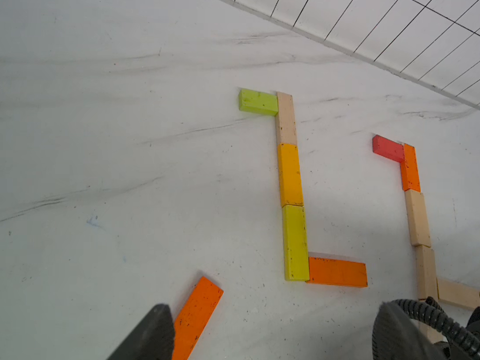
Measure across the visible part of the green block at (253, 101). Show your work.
Real size ≈ 6.2 cm
Edge pixels: (238, 98), (278, 106)
Size in the image = √((278 − 238)² + (106 − 98)²) = 41 px
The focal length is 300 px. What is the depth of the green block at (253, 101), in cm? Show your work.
Distance = focal length × real size ÷ size in the image = 300 × 6.2 ÷ 41 = 45.4 cm
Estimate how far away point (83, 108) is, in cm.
36.1
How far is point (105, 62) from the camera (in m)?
0.398
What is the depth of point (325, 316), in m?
0.374
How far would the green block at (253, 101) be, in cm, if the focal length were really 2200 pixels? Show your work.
Distance = focal length × real size ÷ size in the image = 2200 × 6.2 ÷ 41 = 332.7 cm
